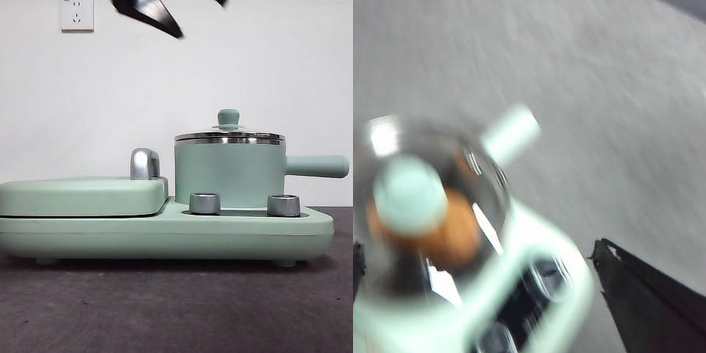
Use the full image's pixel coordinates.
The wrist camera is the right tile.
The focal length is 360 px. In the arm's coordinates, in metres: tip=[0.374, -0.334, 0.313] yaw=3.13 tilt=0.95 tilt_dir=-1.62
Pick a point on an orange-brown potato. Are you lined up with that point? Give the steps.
Orange-brown potato: at (455, 235)
Going straight down, the gripper lands at: (467, 345)
Error right in the picture ≈ -0.013 m
Error up in the picture ≈ 0.064 m
Picture right, in the arm's axes = (cos(yaw), sin(yaw)) = (cos(3.13), sin(3.13)) = (-1.000, 0.012)
Picture up, in the arm's axes = (-sin(yaw), cos(yaw)) = (-0.012, -1.000)
Move = error right · picture right + error up · picture up = -0.013 · (-1.000, 0.012) + 0.064 · (-0.012, -1.000) = (0.012, -0.064) m
Target = tip + move = (0.374, -0.334) + (0.012, -0.064) = (0.386, -0.398) m
Length of the move = √(0.012² + (-0.064)²) = 0.065 m
Lined up (within 0.02 m)? 0.065 ≥ 0.02, so no
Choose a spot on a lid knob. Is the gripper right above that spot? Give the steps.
Lid knob: at (409, 195)
Going straight down, the gripper lands at: (467, 345)
Error right in the picture ≈ -0.043 m
Error up in the picture ≈ 0.071 m
Picture right, in the arm's axes = (cos(yaw), sin(yaw)) = (cos(3.13), sin(3.13)) = (-1.000, 0.012)
Picture up, in the arm's axes = (-sin(yaw), cos(yaw)) = (-0.012, -1.000)
Move = error right · picture right + error up · picture up = -0.043 · (-1.000, 0.012) + 0.071 · (-0.012, -1.000) = (0.042, -0.072) m
Target = tip + move = (0.374, -0.334) + (0.042, -0.072) = (0.416, -0.406) m
Length of the move = √(0.042² + (-0.072)²) = 0.083 m
Lined up (within 0.02 m)? 0.083 ≥ 0.02, so no
